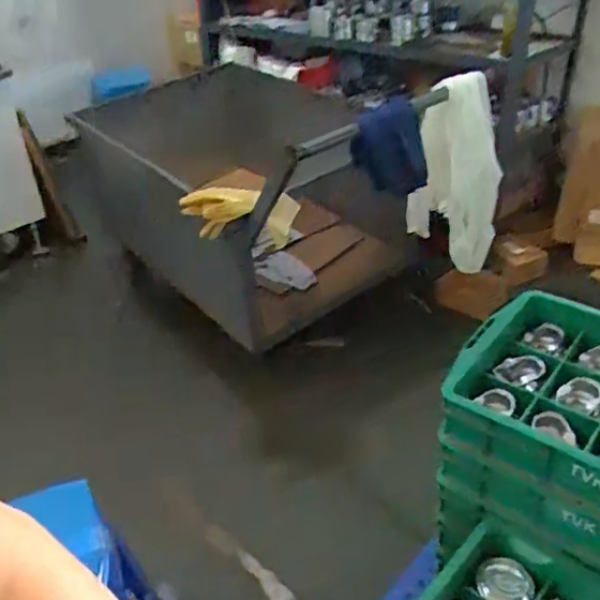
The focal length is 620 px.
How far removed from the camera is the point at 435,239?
1.878 m

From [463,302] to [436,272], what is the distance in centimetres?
25.5

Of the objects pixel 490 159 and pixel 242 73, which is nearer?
pixel 490 159

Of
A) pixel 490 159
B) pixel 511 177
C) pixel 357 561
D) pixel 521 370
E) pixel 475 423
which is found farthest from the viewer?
pixel 511 177

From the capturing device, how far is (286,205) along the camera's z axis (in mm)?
1563

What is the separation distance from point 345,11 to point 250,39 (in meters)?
0.497

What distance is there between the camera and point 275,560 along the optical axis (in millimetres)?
1465

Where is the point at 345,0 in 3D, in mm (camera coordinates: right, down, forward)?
(172, -1128, 2332)

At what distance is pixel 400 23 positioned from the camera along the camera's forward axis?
2.447m

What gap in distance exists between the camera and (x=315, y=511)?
4.921 ft

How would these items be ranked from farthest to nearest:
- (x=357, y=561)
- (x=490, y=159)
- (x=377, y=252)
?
(x=377, y=252), (x=490, y=159), (x=357, y=561)

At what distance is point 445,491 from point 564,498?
7.43 inches

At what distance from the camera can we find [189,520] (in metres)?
1.537

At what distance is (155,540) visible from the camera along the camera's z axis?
152.3 cm

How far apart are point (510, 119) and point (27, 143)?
172.5cm

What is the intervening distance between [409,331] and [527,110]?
0.878 m

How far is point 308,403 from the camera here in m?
2.296

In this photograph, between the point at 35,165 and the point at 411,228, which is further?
the point at 35,165

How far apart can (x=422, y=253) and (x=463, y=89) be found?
21.87 inches

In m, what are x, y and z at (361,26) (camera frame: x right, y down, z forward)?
(0.244, -1.084, 2.451)

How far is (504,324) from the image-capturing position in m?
1.037

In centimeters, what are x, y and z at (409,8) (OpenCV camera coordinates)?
(42.4, -112.8, 239.2)

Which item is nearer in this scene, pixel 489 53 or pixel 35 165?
pixel 489 53
